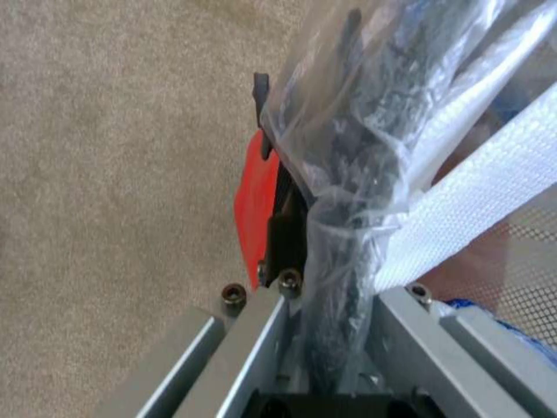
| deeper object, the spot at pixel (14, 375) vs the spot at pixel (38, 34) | The spot at pixel (38, 34) |
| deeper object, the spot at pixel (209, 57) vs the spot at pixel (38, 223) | The spot at pixel (209, 57) |
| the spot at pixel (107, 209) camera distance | 38.2 cm |
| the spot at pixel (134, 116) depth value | 40.8 cm |
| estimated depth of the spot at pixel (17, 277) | 34.8 cm |
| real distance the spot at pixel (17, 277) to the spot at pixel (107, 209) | 11.6 cm |
